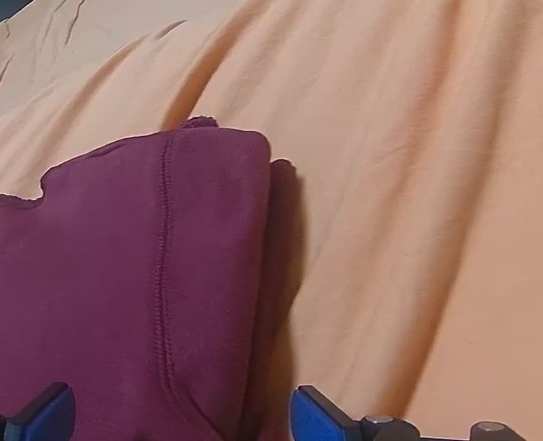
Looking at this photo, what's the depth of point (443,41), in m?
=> Around 0.270 m
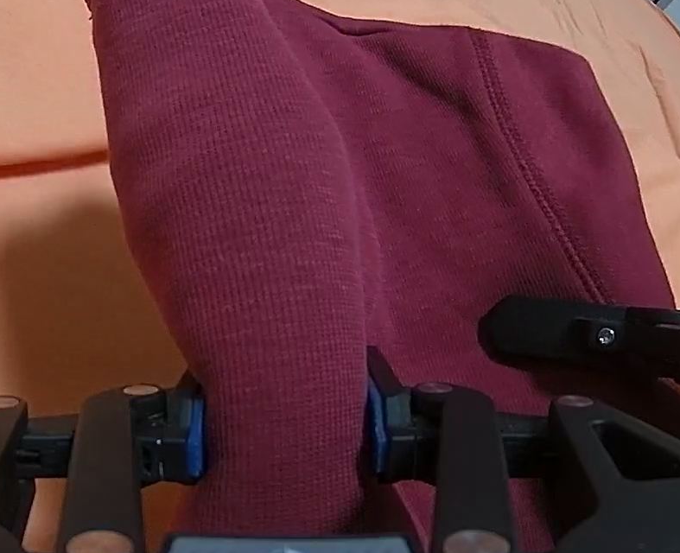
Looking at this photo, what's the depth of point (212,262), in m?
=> Around 0.111 m
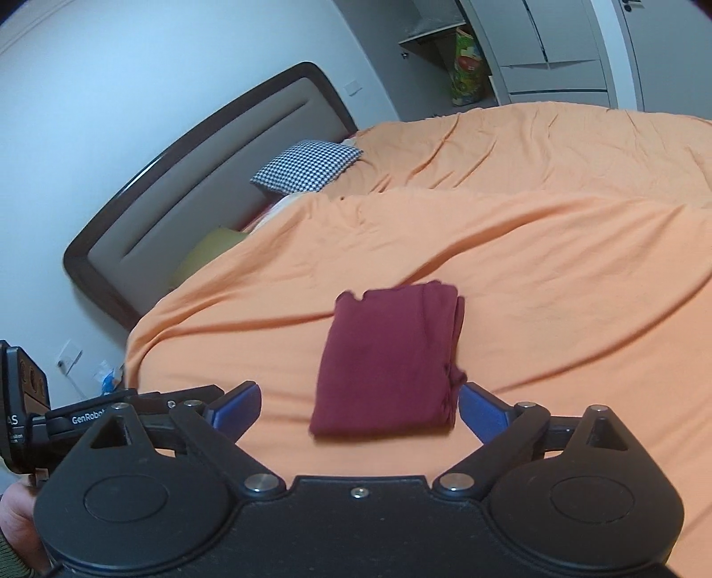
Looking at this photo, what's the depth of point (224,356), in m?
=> Around 0.592 m
